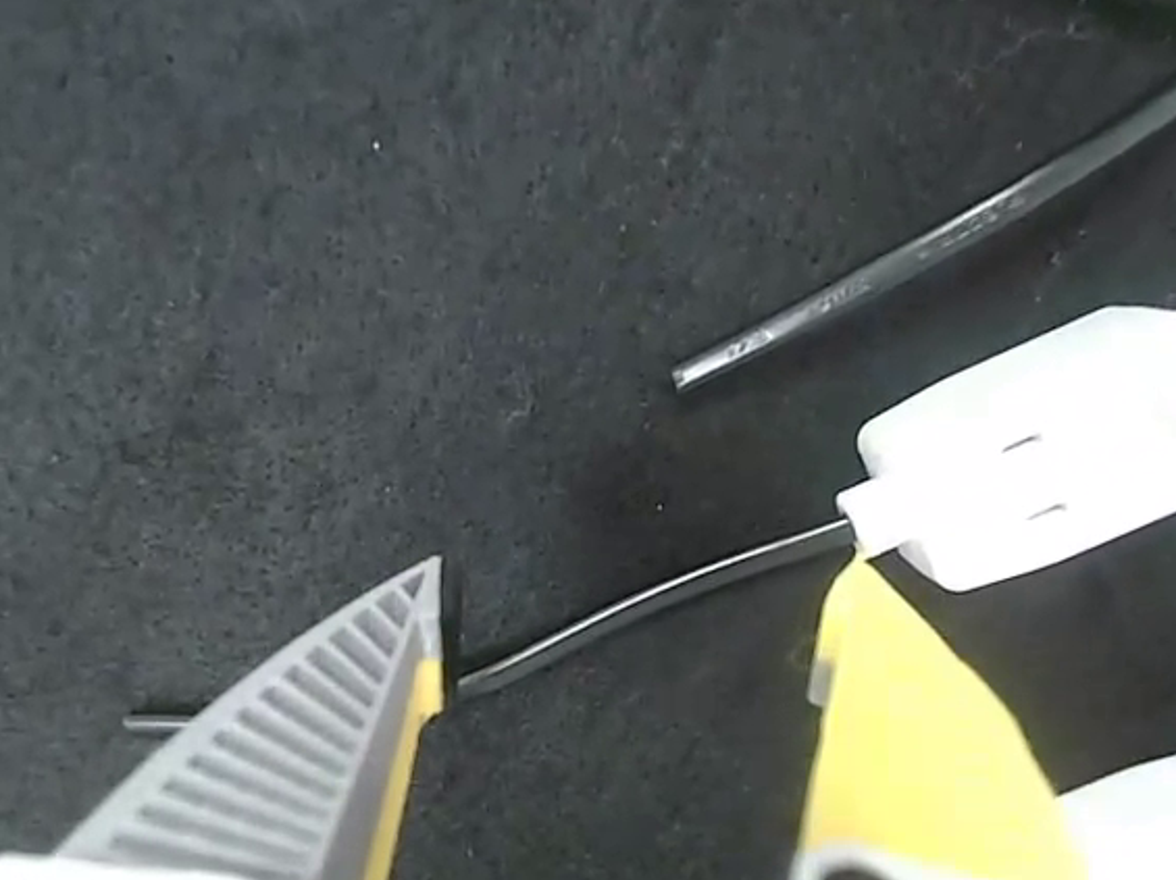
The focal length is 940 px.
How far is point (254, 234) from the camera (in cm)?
15.0
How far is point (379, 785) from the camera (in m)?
0.097
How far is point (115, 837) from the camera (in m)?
0.080
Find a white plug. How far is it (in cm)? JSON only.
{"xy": [1047, 452], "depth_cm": 14.0}
